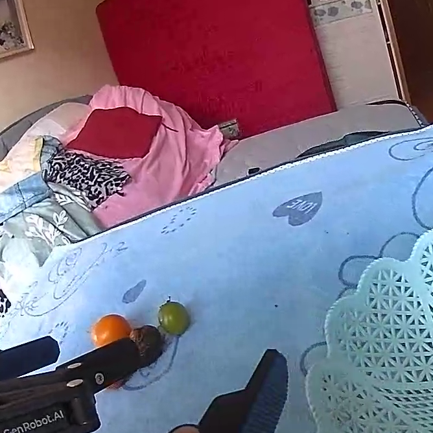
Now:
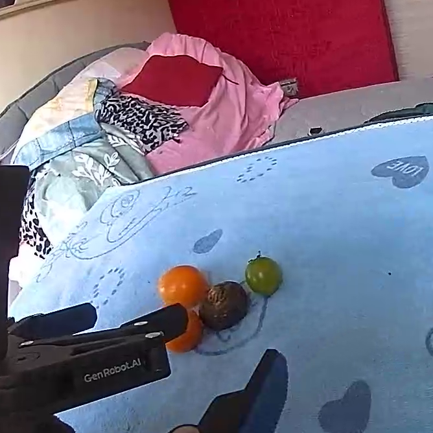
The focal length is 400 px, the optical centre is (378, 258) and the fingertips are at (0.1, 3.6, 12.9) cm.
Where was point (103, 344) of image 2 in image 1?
[25, 394]
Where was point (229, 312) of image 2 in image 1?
[147, 352]
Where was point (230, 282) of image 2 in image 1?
[147, 326]
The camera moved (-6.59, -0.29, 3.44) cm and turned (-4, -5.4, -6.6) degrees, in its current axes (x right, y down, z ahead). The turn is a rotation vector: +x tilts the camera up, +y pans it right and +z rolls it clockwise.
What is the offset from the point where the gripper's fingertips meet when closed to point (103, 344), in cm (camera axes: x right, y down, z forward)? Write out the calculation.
Same point in image 1: (25, 394)
Lens distortion: too large to triangulate
Depth ≈ 13.6 cm
Right of the camera ≈ -11.6 cm
Down from the camera ≈ 3.6 cm
From the fingertips = (right, down, depth) - fingertips = (-11.6, 3.6, 13.6) - (0.1, 3.6, 12.9) = (-11.7, 0.0, 0.7) cm
Between the fingers? no
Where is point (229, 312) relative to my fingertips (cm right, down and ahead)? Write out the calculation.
Same point in image 1: (147, 352)
Lens distortion: too large to triangulate
Depth ≈ 28.0 cm
Right of the camera ≈ -11.1 cm
Down from the camera ≈ 4.1 cm
From the fingertips = (right, down, depth) - fingertips = (-11.1, 4.1, 28.0) - (0.1, 3.6, 12.9) = (-11.2, 0.5, 15.1) cm
Between the fingers? no
